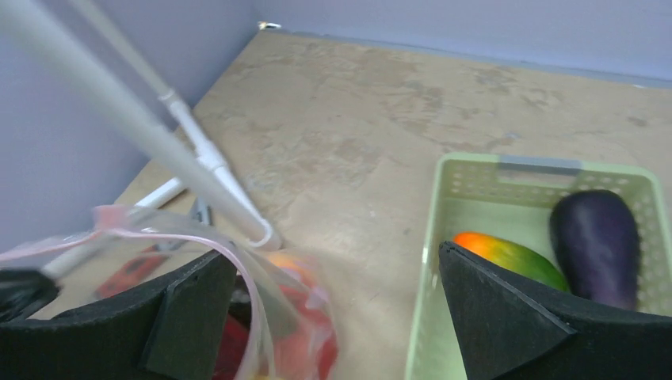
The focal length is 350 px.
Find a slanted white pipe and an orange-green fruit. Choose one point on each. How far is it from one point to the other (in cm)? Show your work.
Slanted white pipe: at (26, 20), depth ≈ 18.0 cm
Orange-green fruit: at (500, 251), depth ≈ 35.2 cm
Difference in the image plane ≈ 36.1 cm
Depth difference = 35.2 − 18.0 = 17.2 cm
Distance = √(difference in the image plane² + depth difference²) = √(36.1² + 17.2²) = 40.0 cm
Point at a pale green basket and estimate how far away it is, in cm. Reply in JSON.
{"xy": [498, 191], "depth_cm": 41.5}
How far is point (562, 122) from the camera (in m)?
0.479
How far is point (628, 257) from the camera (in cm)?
31.9
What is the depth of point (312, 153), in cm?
54.2
